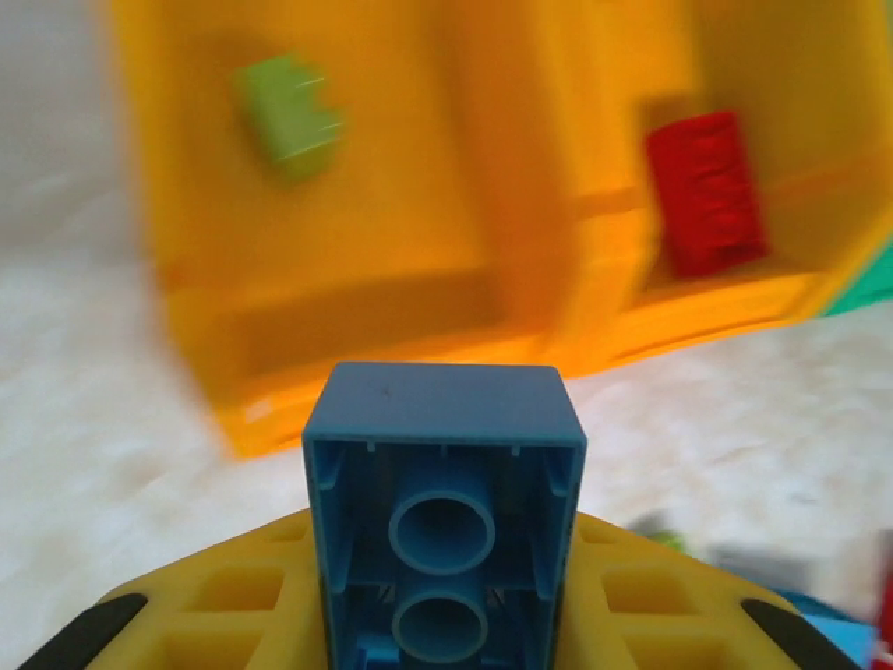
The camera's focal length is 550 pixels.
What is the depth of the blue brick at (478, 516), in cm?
6.2
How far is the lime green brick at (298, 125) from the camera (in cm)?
17.9
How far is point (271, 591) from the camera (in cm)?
6.8
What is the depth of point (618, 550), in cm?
7.5
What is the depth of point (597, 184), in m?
0.15
